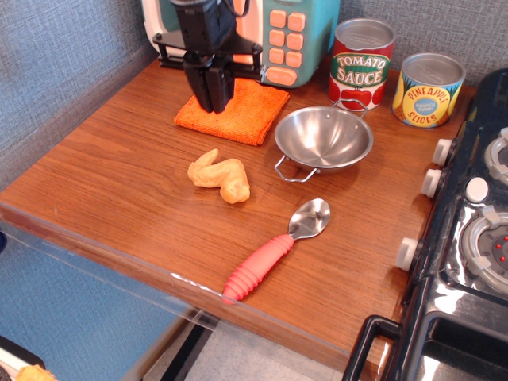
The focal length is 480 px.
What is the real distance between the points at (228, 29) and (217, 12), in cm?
2.5
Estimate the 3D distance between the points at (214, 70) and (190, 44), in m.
0.028
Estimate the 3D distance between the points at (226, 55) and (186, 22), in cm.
4.3
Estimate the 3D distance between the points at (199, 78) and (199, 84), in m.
0.006
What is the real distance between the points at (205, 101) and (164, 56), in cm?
5.3
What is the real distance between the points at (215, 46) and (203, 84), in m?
0.045
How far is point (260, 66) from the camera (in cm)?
40.3
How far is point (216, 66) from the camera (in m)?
0.406
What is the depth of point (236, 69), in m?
0.406
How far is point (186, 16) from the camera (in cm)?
37.9
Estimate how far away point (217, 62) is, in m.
0.408
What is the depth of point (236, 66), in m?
0.408
